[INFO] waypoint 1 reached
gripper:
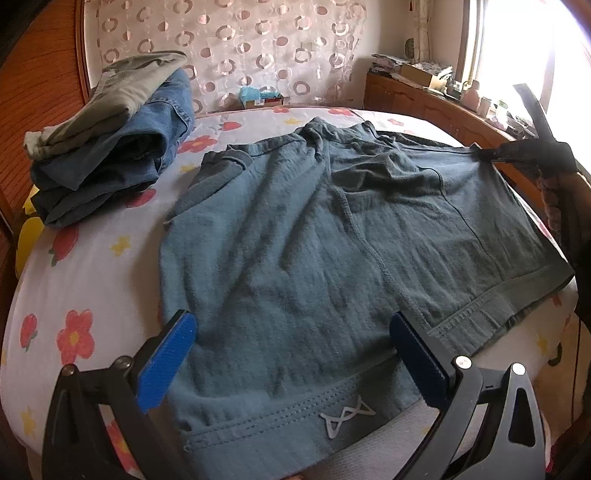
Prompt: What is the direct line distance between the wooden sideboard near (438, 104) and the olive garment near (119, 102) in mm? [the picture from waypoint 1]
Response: 1699 mm

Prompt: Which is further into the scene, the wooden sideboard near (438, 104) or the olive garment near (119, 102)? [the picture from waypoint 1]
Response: the wooden sideboard

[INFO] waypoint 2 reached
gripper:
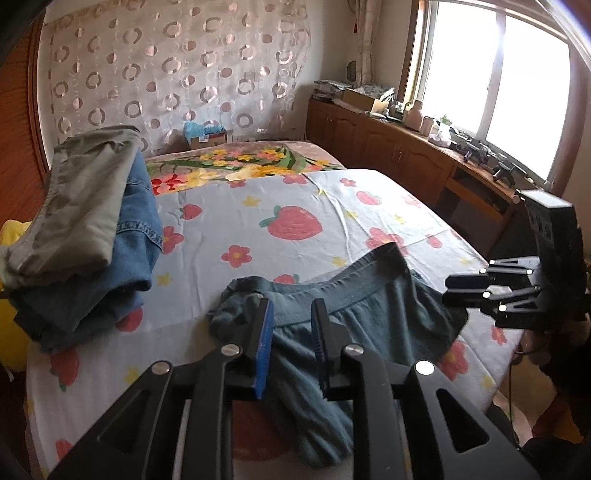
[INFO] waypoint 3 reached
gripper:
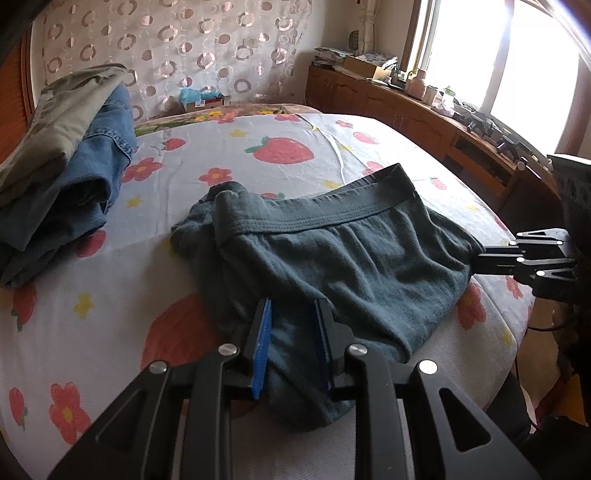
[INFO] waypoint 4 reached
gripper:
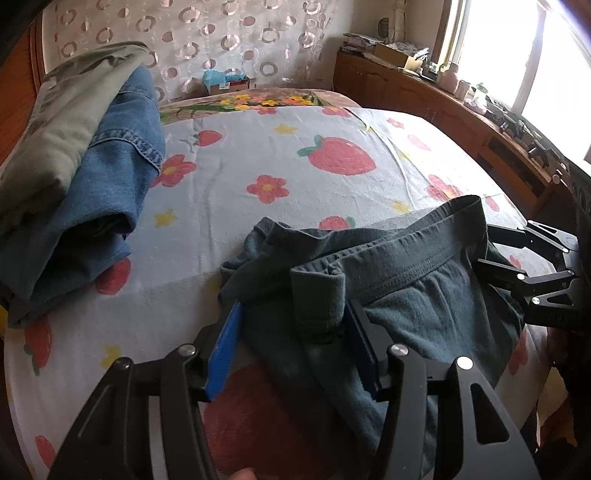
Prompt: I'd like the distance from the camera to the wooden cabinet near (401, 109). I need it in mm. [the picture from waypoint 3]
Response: 1207 mm

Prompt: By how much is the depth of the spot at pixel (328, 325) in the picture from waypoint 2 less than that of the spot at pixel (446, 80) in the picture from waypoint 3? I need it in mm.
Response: 1104 mm

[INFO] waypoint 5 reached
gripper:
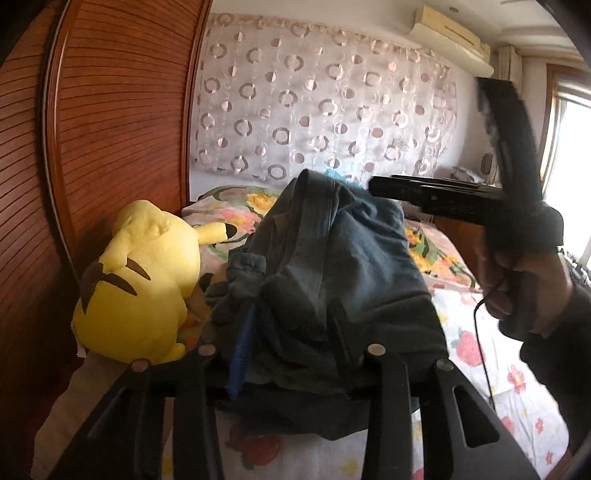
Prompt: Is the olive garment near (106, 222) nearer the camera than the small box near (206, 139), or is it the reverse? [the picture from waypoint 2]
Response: the olive garment

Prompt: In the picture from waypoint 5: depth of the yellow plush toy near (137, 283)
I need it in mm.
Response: 325 mm

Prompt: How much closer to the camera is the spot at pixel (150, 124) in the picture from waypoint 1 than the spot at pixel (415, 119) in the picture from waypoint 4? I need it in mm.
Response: 238 mm

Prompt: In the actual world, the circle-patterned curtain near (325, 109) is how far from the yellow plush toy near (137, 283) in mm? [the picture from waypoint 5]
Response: 1792 mm

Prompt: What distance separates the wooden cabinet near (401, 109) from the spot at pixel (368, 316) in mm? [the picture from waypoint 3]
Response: 1544 mm

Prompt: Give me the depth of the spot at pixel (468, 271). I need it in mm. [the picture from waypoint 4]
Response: 142 mm

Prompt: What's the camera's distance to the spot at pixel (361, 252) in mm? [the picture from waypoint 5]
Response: 186 mm

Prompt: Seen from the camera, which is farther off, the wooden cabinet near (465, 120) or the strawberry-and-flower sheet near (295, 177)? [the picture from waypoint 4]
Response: the wooden cabinet

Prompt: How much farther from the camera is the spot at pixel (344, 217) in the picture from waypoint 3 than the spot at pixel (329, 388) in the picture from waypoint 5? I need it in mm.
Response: 54 mm

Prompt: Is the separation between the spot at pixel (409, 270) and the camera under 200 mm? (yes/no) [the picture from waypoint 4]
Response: yes

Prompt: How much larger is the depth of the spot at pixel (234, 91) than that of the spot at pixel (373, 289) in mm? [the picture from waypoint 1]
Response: 1484 mm

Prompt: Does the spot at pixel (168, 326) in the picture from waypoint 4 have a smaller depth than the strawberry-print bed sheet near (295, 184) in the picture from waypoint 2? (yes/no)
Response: yes

